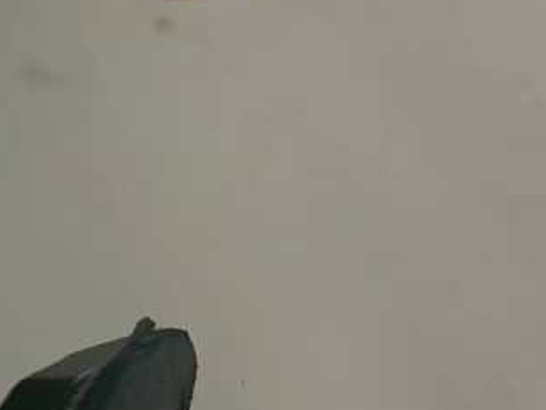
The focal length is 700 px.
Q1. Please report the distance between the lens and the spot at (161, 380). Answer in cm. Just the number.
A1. 9.0

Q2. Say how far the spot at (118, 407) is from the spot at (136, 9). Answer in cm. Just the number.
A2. 25.2

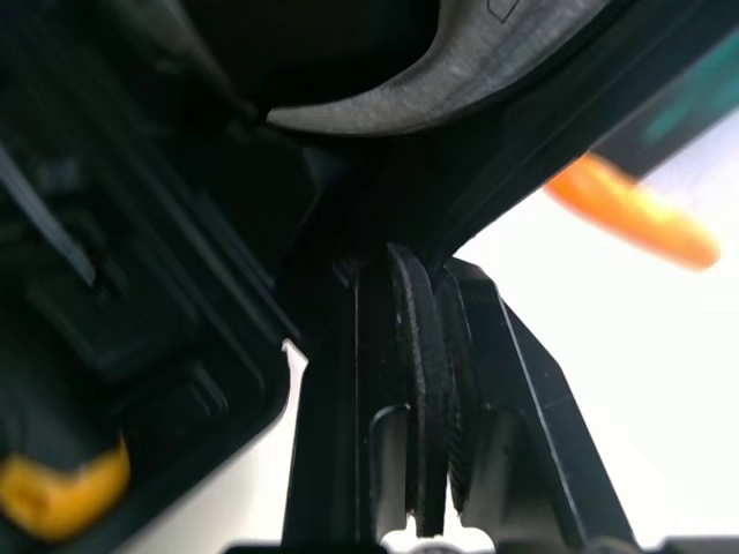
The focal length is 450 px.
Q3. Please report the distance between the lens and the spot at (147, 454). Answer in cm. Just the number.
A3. 9.9

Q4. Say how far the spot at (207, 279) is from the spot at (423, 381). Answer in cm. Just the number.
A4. 7.5

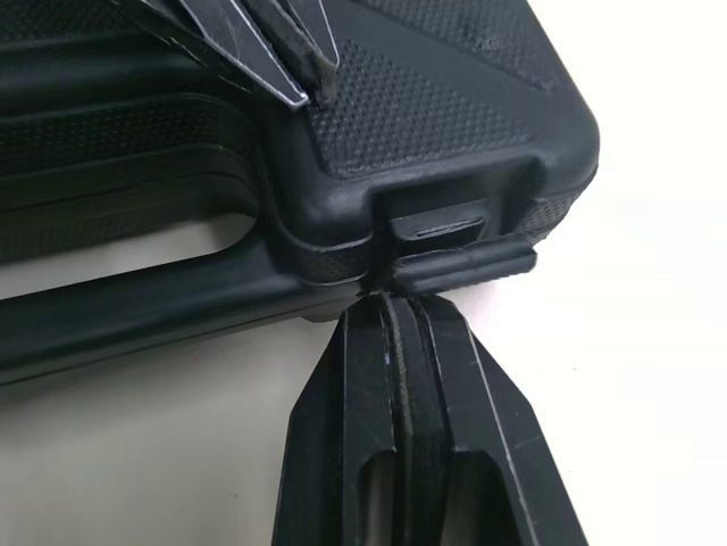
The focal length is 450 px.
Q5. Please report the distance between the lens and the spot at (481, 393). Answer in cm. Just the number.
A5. 6.3

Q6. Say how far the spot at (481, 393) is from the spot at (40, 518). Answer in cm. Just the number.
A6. 10.4

